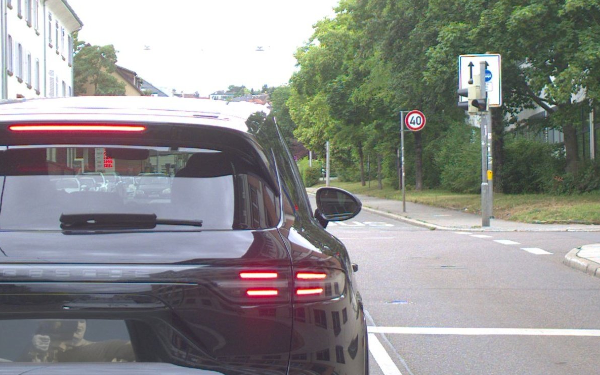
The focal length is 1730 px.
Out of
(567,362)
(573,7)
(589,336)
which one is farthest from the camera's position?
(573,7)

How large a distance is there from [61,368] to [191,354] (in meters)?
0.40

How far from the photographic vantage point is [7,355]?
5325 millimetres

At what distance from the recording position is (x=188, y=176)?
5.47 meters

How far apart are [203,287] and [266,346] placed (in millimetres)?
270

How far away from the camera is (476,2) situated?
43950 millimetres

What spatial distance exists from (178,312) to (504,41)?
38.3 m

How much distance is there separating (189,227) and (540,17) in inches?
1423

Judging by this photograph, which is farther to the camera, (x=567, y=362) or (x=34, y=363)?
(x=567, y=362)

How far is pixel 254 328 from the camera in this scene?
533 cm

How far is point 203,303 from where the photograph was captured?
17.7 ft

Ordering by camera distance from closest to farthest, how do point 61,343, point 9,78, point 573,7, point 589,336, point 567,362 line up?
point 61,343
point 567,362
point 589,336
point 573,7
point 9,78

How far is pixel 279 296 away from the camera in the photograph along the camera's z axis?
5372 mm

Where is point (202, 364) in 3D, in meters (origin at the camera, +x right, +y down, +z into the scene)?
(-0.30, 0.55, 5.40)

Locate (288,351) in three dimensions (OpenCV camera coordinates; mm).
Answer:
(-36, 503, 5349)

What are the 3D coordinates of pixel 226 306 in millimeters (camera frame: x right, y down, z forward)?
(-229, 367, 5374)

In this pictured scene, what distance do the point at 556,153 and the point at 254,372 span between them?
57147 millimetres

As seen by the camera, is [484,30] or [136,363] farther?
[484,30]

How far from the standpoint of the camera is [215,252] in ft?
17.6

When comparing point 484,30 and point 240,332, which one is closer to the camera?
point 240,332

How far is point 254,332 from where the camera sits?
546cm

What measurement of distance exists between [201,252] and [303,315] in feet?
1.23

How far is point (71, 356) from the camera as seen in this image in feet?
17.5
